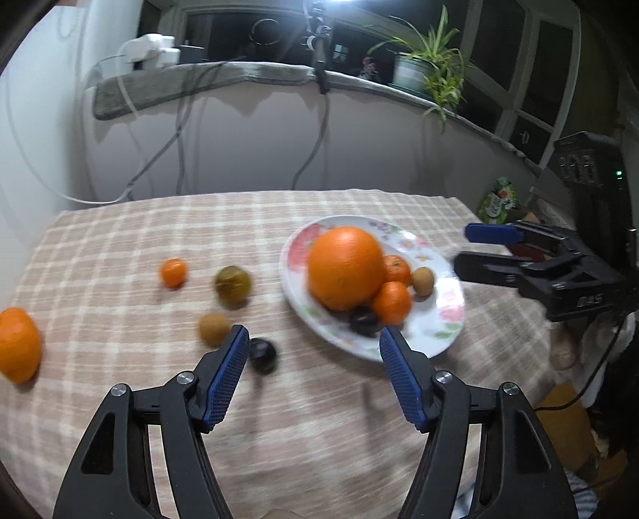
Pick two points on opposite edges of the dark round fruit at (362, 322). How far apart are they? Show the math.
Real size ≈ 2.0 cm
Opposite edges: (354, 331), (373, 313)
Size in pixels = sqrt((373 - 354)^2 + (331 - 313)^2) = 26 px
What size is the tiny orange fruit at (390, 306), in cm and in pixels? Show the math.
Real size ≈ 3.6 cm
Opposite edges: (381, 322), (404, 284)
Size in pixels = sqrt((404 - 381)^2 + (322 - 284)^2) = 44 px
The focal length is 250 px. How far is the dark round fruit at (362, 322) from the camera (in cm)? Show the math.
Depth = focal length * real size / size in pixels = 250 * 2.0 / 26 = 19.2 cm
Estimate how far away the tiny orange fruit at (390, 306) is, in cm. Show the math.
Depth = focal length * real size / size in pixels = 250 * 3.6 / 44 = 20.5 cm
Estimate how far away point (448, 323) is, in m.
0.191
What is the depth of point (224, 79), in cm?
31.6
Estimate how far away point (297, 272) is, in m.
0.210
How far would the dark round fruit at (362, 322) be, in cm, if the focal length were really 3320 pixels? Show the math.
Depth = focal length * real size / size in pixels = 3320 * 2.0 / 26 = 255.4 cm
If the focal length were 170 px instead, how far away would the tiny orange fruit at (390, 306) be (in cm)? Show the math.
Depth = focal length * real size / size in pixels = 170 * 3.6 / 44 = 13.9 cm
